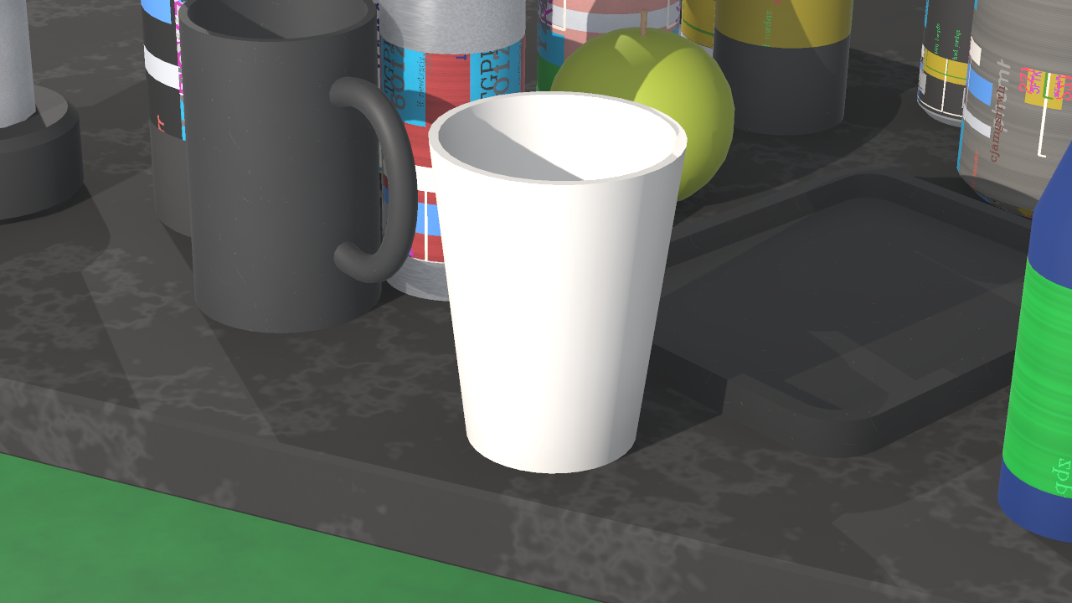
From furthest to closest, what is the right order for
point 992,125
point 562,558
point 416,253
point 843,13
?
point 843,13
point 992,125
point 416,253
point 562,558

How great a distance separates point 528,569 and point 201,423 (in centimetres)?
11.9

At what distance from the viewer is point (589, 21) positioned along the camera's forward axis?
34.64 inches

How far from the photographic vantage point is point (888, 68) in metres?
1.021

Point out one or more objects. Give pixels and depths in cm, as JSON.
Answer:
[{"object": "cup", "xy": [554, 268], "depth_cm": 63.1}]

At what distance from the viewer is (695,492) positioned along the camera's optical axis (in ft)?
2.170

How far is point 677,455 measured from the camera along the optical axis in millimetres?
682

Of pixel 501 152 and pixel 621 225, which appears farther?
pixel 501 152

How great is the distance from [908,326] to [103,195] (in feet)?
1.074

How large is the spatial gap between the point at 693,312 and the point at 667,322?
0.013 meters

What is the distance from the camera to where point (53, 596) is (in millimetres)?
1810

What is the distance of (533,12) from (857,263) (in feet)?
1.088

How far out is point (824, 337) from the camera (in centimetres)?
75.3

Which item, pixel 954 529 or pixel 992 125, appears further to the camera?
pixel 992 125

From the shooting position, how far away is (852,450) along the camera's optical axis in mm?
682

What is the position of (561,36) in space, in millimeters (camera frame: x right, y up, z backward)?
(11, 110, -889)

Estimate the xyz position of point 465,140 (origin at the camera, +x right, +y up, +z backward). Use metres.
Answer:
(-0.022, 0.051, -0.674)

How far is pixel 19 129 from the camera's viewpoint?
834 mm
